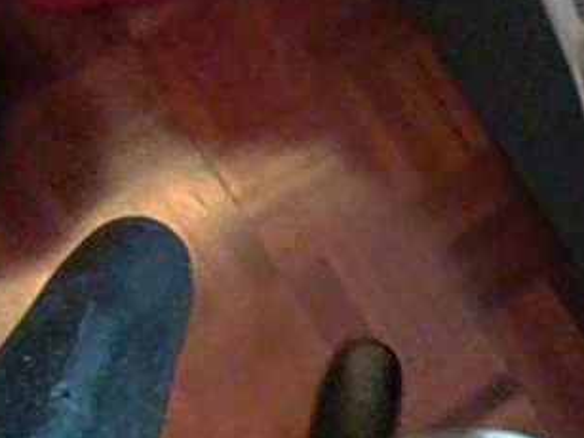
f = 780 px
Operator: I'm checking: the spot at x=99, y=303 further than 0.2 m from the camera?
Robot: No.
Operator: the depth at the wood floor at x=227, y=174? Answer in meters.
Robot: It's roughly 0.660 m from the lens.
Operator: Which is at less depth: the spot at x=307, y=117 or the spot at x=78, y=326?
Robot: I'd say the spot at x=78, y=326.
